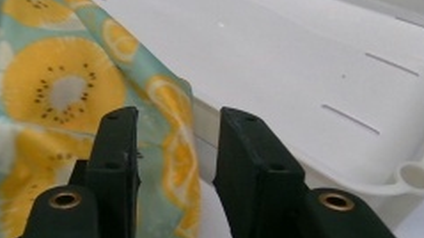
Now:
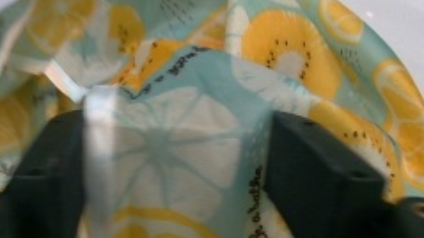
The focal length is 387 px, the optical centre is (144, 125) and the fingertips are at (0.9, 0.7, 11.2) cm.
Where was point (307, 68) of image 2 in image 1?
[91, 88]
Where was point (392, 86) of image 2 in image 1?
[158, 100]
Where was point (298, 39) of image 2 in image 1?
[78, 62]
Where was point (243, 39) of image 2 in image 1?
[6, 73]
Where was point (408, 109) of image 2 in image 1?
[172, 122]
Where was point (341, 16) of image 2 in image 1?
[119, 38]
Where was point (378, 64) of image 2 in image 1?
[148, 80]
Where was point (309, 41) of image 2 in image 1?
[93, 62]
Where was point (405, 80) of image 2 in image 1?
[168, 95]
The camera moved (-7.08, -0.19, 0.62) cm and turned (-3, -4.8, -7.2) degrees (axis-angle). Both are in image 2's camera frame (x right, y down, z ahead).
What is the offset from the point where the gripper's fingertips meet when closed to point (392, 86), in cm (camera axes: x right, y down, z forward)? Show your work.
Match in image 1: (158, 100)
Lens distortion: small
With the camera's turn undone = (158, 100) rotated by (3, 4.8, 7.2) degrees = (195, 83)
Parallax in x = 195 - 392 = -197 px
Pixels from centre = 195 - 144 = 51 px
Depth = (focal length * move right - pixels from centre * move ahead) / parallax = (387 * (-7.08) - 51 * 0.62) / (-197) = (-2739.96 - 31.62) / (-197) = -2771.58 / (-197) = 14.1 cm
Right of the camera = (x - centre x) * depth / focal length = (392 - 144) * 14.1 / 387 = 9.0 cm
Down from the camera = (y - centre y) * depth / focal length = (86 - 125) * 14.1 / 387 = -1.4 cm
From the fingertips = (right, down, depth) - fingertips = (9.0, -1.4, 14.1) - (0.9, 0.7, 11.2) = (8.1, -2.1, 2.9) cm
Between the fingers? no
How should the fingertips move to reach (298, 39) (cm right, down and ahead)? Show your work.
Match in image 1: (78, 62)
Lens distortion: small
With the camera's turn undone = (78, 62) rotated by (3, 4.8, 7.2) degrees = (120, 36)
Parallax in x = 120 - 298 = -178 px
Pixels from centre = 120 - 144 = -24 px
Depth = (focal length * move right - pixels from centre * move ahead) / parallax = (387 * (-7.08) - (-24) * 0.62) / (-178) = (-2739.96 - (-14.88)) / (-178) = -2725.08 / (-178) = 15.3 cm
Right of the camera = (x - centre x) * depth / focal length = (298 - 144) * 15.3 / 387 = 6.1 cm
Down from the camera = (y - centre y) * depth / focal length = (39 - 125) * 15.3 / 387 = -3.4 cm
From the fingertips = (right, down, depth) - fingertips = (6.1, -3.4, 15.3) - (0.9, 0.7, 11.2) = (5.2, -4.1, 4.1) cm
Between the fingers? no
